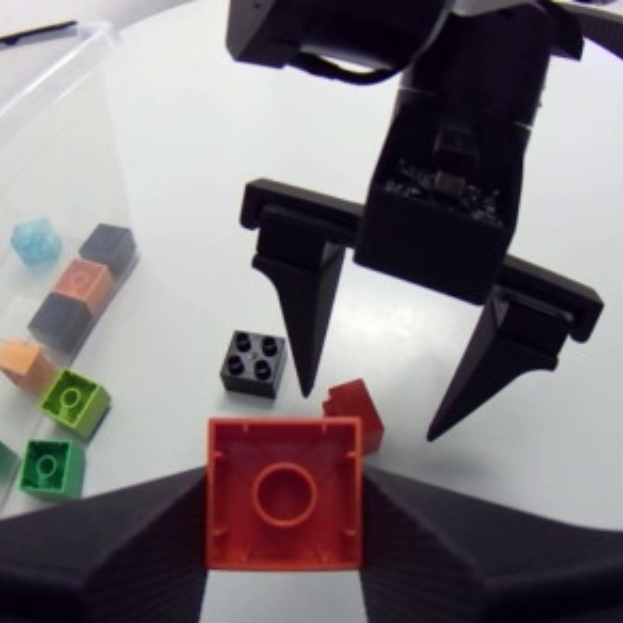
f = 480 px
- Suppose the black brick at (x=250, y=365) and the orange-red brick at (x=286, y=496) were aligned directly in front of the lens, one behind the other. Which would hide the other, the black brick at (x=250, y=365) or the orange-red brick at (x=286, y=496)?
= the orange-red brick
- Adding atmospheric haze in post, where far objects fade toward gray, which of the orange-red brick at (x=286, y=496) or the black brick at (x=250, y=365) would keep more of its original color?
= the orange-red brick
